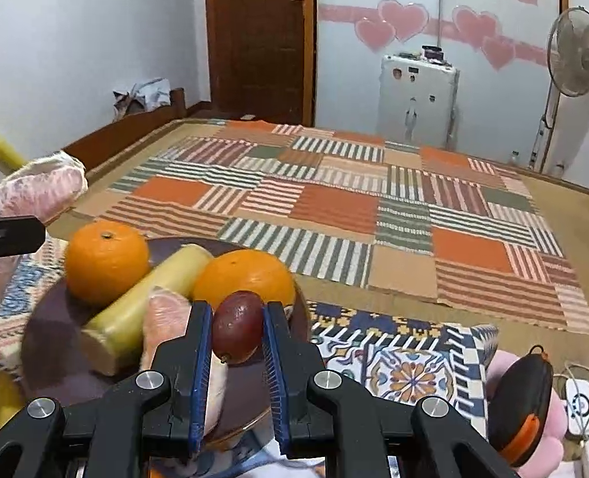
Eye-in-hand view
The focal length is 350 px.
Q: If I'm looking through this camera, how far away is the surface at (x=81, y=60)? I need it in m.
A: That's 1.35 m.
Q: From the camera's point of view, is the surface at (x=276, y=213) more than 0.57 m away?
A: yes
Q: Is it the case that the surface at (x=451, y=143) is closer to the camera than the surface at (x=464, y=160)?
A: no
Q: Depth to the surface at (x=395, y=22), please. I need it in m.
A: About 1.61 m.
Q: What's the camera depth reading for the surface at (x=11, y=178)? I need it in m.
A: The camera is 0.14 m from the surface at (x=11, y=178).
Q: Estimate the camera's range to the surface at (x=42, y=115). I need it in m.
A: It's about 1.20 m away.
Q: How far off is the surface at (x=451, y=143) from the surface at (x=276, y=213)? I need it in m.
A: Around 1.58 m, point to point.
